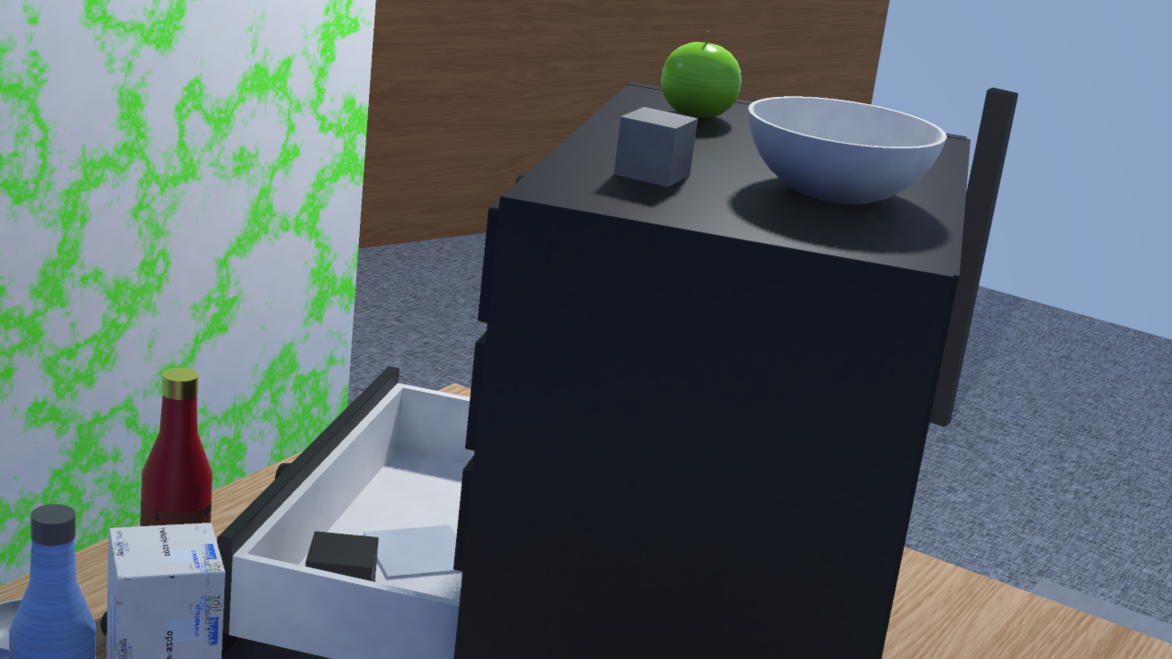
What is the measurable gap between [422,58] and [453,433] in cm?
375.7

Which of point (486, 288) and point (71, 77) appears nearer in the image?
point (486, 288)

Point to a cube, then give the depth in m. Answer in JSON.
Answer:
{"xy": [655, 146], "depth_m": 1.168}

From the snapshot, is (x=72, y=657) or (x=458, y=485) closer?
(x=72, y=657)

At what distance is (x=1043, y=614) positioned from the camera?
5.553 feet

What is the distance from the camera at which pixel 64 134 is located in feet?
5.455

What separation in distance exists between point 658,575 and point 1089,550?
295.9cm

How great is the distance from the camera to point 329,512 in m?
1.447

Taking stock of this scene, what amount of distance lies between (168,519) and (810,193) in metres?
0.635

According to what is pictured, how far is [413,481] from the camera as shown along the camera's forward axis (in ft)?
5.118

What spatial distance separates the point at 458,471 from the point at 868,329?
0.613 metres

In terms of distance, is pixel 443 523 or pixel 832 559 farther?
pixel 443 523

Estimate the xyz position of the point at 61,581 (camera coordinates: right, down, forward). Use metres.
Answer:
(-0.368, 0.177, 1.184)

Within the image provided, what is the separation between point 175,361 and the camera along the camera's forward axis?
1.894 m

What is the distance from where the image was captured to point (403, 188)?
5.344 m

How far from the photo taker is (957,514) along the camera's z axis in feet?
13.074

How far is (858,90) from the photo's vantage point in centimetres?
655.2

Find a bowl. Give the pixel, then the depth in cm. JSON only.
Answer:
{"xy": [841, 161], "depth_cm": 113.6}

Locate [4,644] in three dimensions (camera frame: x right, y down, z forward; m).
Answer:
(-0.492, 0.267, 1.424)
